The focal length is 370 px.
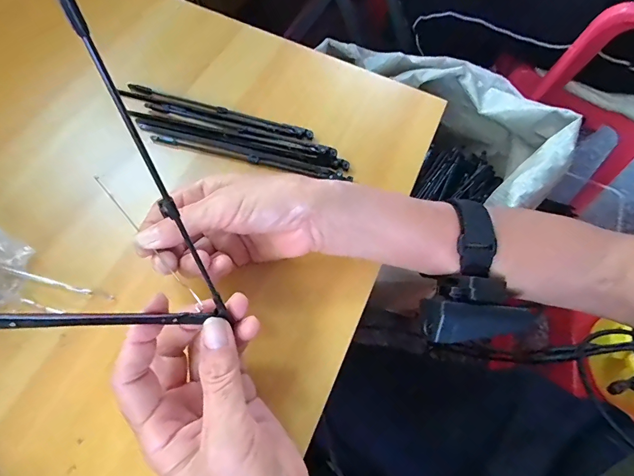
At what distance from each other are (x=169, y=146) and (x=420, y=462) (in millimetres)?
381

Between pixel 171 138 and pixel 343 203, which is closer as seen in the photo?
pixel 343 203

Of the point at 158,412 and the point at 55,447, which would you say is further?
the point at 55,447

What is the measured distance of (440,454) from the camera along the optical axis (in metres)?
0.363

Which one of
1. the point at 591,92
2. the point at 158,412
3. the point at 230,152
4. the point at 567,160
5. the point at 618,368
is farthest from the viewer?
the point at 591,92

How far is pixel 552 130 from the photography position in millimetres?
450

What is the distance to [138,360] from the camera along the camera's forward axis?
7.52 inches

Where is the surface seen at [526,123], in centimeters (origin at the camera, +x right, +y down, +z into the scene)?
(26.6, -14.5, 46.1)

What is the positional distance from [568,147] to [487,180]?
152 mm

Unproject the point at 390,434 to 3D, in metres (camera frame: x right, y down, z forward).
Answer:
(0.077, 0.206, 0.387)

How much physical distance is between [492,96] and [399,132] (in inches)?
9.31

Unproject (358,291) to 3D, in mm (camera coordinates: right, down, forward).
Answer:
(31, 40, 277)

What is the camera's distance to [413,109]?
353 millimetres

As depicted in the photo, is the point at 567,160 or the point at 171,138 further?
the point at 567,160

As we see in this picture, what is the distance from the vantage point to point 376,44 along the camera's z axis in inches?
47.18

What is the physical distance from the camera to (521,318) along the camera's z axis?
0.826 feet

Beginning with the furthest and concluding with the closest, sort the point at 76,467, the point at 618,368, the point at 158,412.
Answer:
the point at 618,368 → the point at 76,467 → the point at 158,412

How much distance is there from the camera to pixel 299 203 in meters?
0.235

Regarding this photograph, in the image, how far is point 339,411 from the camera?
40.6cm

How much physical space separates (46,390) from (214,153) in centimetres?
20.6

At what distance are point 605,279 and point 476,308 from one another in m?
0.094

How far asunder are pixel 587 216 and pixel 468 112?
56.0 cm

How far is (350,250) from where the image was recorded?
26.2 centimetres
